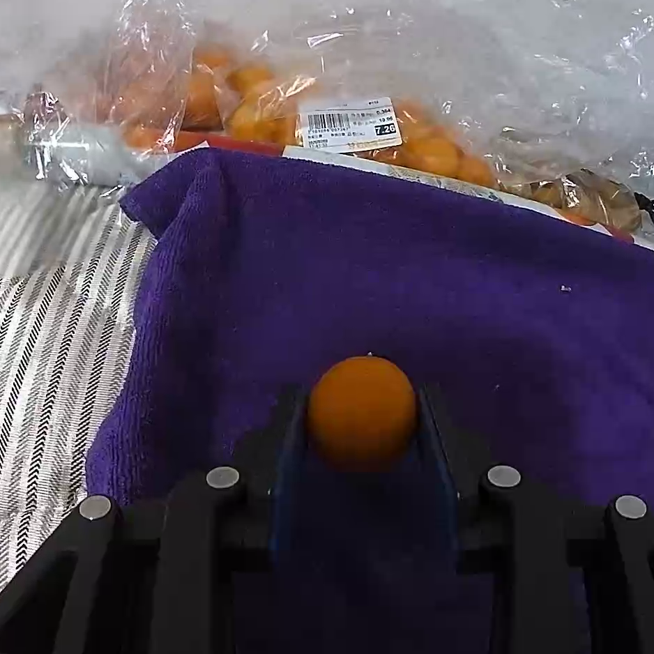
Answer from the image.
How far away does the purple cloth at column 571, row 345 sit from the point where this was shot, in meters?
It's roughly 0.205 m from the lens.

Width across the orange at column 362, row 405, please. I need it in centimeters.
Roughly 2.8 cm.

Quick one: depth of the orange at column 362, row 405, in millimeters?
Close to 104 mm.

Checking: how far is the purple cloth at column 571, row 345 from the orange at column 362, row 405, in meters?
roughly 0.149 m

